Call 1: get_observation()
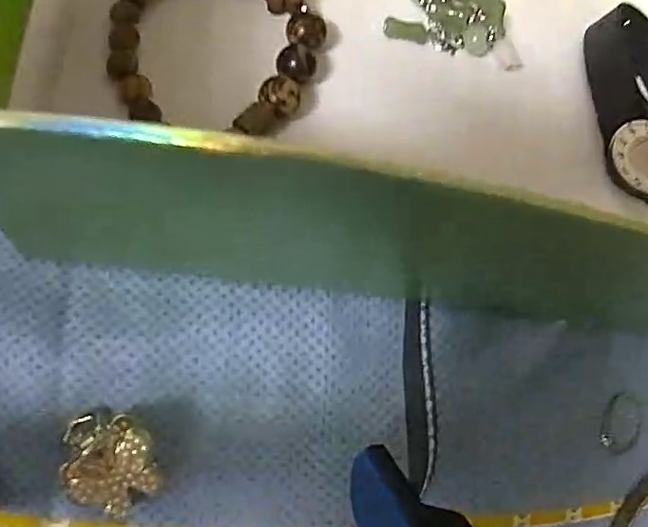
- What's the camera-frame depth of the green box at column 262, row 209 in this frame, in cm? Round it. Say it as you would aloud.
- eight centimetres
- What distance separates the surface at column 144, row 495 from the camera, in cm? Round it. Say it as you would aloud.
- eleven centimetres
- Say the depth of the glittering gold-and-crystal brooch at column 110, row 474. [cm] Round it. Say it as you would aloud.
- eleven centimetres
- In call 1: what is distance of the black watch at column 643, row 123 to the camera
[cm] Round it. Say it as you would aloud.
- sixteen centimetres
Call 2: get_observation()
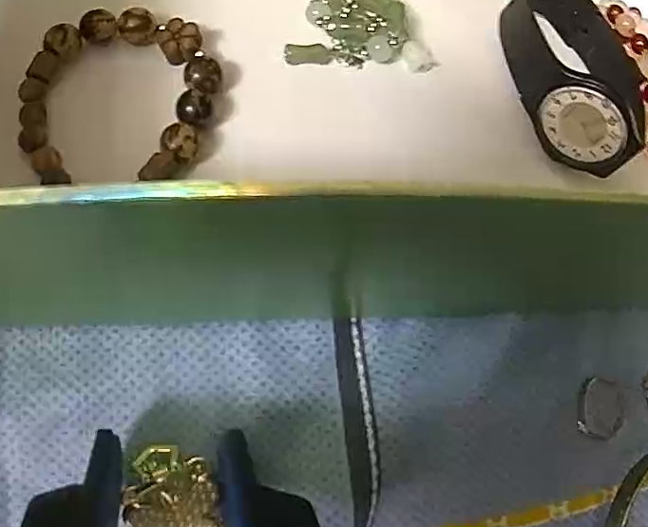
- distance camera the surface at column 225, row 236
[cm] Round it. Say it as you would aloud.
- nine centimetres
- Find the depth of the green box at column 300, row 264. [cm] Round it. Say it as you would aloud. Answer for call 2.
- ten centimetres
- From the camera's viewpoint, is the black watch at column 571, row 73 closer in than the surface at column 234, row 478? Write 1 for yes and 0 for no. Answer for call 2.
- 0
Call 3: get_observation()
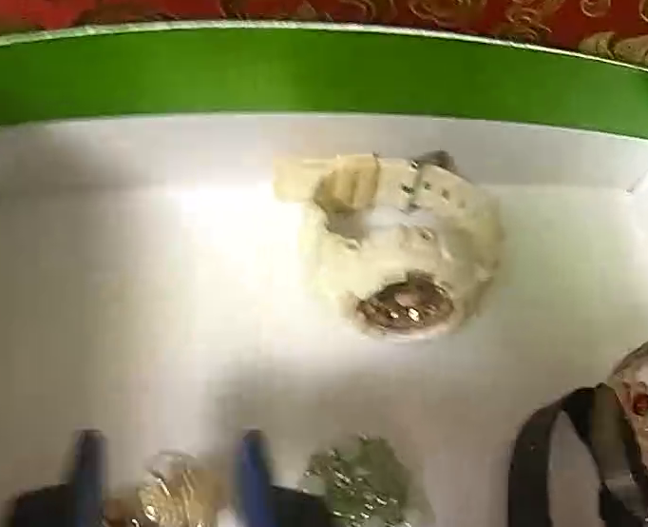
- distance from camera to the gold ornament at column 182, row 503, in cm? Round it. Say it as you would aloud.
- fifteen centimetres
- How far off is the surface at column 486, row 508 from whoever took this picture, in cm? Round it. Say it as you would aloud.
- seventeen centimetres
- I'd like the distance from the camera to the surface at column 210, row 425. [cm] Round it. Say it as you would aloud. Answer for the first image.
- twelve centimetres
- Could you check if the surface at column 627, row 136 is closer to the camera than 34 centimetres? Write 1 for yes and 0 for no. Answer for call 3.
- 1
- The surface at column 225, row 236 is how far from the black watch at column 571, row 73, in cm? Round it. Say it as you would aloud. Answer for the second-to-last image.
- twelve centimetres
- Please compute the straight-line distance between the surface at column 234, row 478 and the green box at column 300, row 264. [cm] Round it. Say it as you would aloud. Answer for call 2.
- four centimetres
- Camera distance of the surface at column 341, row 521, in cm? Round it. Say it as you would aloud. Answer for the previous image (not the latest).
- thirteen centimetres
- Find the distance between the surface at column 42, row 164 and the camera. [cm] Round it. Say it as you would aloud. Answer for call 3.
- seventeen centimetres
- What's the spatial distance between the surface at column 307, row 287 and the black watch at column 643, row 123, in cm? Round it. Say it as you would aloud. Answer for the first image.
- twelve centimetres
